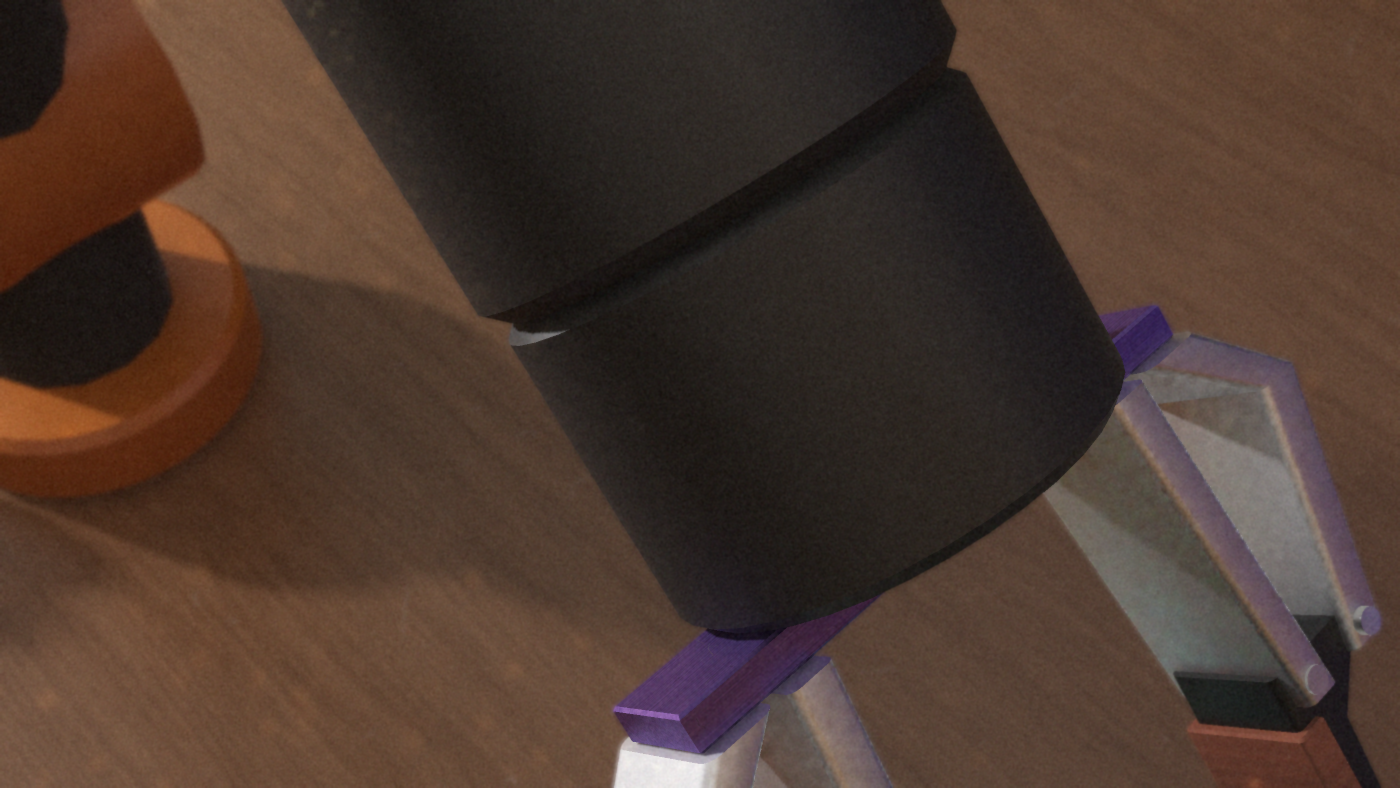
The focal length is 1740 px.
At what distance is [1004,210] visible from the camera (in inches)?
8.54

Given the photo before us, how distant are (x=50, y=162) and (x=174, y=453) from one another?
13.6cm

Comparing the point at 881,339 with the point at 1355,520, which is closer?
the point at 881,339

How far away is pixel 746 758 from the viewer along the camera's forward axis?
0.21 meters

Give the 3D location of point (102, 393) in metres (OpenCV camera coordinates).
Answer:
(-0.218, 0.000, 0.637)

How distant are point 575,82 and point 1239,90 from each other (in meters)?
0.63

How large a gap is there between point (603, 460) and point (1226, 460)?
10.9 centimetres

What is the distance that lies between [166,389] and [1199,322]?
1.301 ft

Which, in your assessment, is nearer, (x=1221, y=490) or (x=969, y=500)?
(x=969, y=500)

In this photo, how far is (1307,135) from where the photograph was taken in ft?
2.46

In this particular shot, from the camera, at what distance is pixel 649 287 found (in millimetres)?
205

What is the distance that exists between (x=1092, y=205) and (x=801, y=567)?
21.51 inches

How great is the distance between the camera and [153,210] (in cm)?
69.1

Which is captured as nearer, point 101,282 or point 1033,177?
point 101,282

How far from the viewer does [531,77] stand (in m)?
0.20

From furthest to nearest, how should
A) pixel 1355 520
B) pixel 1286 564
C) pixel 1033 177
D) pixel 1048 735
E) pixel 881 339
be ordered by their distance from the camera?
pixel 1033 177 > pixel 1355 520 > pixel 1048 735 > pixel 1286 564 > pixel 881 339

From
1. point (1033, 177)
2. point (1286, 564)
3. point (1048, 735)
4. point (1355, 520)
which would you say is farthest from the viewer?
point (1033, 177)

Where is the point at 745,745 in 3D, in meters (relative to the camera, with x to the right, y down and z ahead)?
(0.006, 0.043, 0.215)

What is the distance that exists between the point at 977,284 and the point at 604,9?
5.6 cm

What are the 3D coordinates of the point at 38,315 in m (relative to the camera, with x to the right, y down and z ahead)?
(-0.230, -0.027, 0.606)

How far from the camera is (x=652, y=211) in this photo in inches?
7.87

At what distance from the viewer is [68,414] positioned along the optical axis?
0.63 m

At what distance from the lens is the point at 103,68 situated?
1.827 ft
